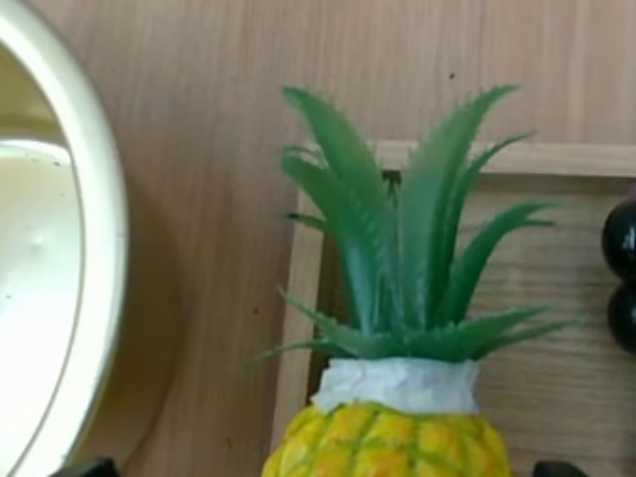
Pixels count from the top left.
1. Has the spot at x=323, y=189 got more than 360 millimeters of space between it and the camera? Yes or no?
no
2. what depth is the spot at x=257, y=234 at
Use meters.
The spot at x=257, y=234 sits about 0.225 meters away.
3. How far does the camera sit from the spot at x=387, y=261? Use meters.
0.148 meters.
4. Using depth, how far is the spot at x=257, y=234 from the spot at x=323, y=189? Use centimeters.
It's about 7.7 centimeters.
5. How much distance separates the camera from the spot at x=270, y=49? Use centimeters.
24.0 centimeters or so.
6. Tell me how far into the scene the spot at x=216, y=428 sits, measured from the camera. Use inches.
It's 8.4 inches away.
